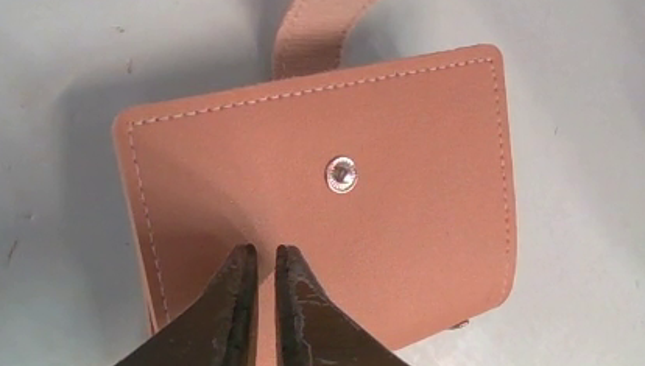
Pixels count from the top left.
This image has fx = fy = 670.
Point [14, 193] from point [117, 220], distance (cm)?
Best guess: 2.4 cm.
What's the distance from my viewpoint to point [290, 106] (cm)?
It's 15.3 cm away.
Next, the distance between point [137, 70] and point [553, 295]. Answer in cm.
Close to 16.6 cm.
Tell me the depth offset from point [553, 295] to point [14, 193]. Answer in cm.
That's about -10.3 cm.
